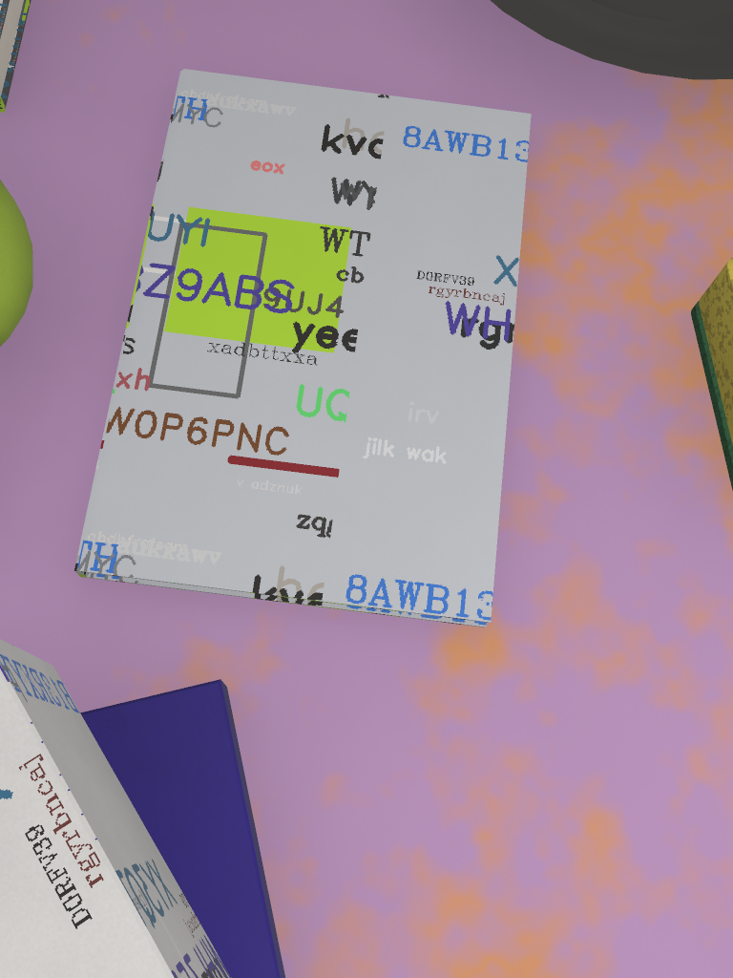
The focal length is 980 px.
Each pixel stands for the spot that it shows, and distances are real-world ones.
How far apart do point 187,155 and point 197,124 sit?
12mm

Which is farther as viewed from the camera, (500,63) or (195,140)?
(500,63)

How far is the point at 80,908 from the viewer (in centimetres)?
18.6

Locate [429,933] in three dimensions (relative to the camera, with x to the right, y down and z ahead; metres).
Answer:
(0.017, 0.118, 0.261)

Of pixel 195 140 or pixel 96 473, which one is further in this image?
pixel 195 140

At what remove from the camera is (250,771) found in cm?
27.1

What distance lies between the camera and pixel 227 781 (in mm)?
250

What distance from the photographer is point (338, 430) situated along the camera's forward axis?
29.2cm

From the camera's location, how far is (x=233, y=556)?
0.916 feet

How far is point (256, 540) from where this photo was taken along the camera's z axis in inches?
11.07

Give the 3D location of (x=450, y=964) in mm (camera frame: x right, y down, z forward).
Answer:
(22, 125, 259)

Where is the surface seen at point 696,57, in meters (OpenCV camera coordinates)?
(0.110, -0.144, 0.329)

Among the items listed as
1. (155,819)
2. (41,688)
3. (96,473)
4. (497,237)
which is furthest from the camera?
(497,237)

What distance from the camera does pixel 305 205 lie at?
31.5 centimetres

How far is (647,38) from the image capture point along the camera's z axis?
340 millimetres

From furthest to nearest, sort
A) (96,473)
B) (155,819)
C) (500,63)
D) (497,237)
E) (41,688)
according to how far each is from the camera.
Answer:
(500,63) > (497,237) > (96,473) > (155,819) > (41,688)

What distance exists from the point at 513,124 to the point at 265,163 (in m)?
0.084

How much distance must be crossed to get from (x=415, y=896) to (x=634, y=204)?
0.229 metres

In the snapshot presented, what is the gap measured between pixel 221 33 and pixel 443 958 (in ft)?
0.997

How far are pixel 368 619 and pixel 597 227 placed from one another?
0.500ft

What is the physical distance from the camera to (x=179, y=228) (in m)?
0.310

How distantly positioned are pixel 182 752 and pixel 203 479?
7.8 cm
